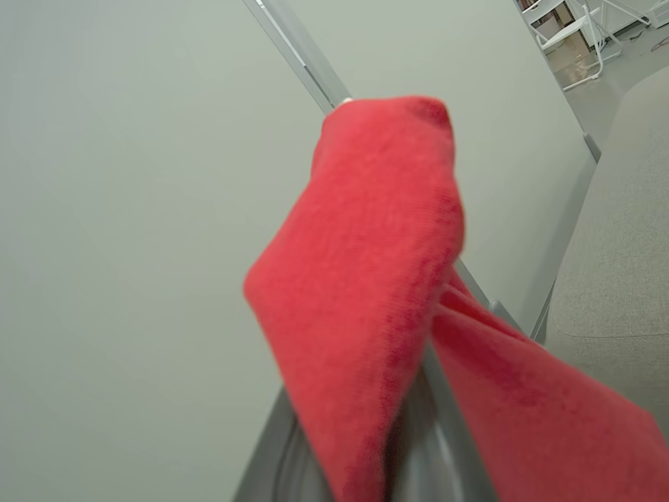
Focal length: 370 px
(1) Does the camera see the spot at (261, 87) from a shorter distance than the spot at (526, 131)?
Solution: Yes.
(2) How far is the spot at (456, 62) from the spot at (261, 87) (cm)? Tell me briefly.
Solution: roughly 59.1 cm
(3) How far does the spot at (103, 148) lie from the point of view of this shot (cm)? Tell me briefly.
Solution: Maybe 47.6 cm.
